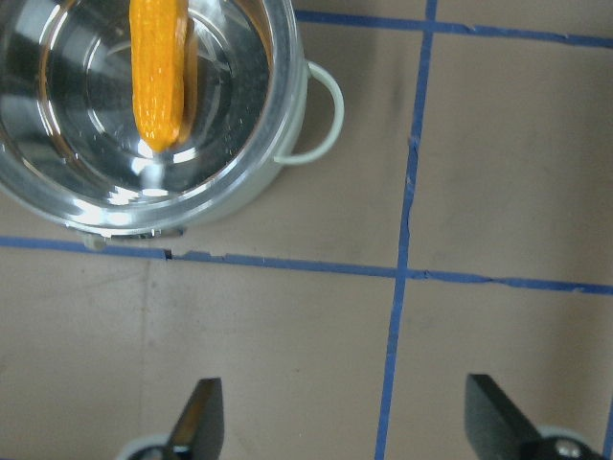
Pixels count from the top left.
the pot @ (225, 177) z distance from camera	29.6 centimeters
range to point (599, 265)	43.8 centimeters
more distant of point (477, 18) / point (169, 44)	point (477, 18)
direct distance the pot @ (225, 177)–point (313, 446)	31.1 centimeters
line length point (210, 150) to point (573, 197)	34.6 centimeters
measured depth of point (313, 446)	45.9 centimeters
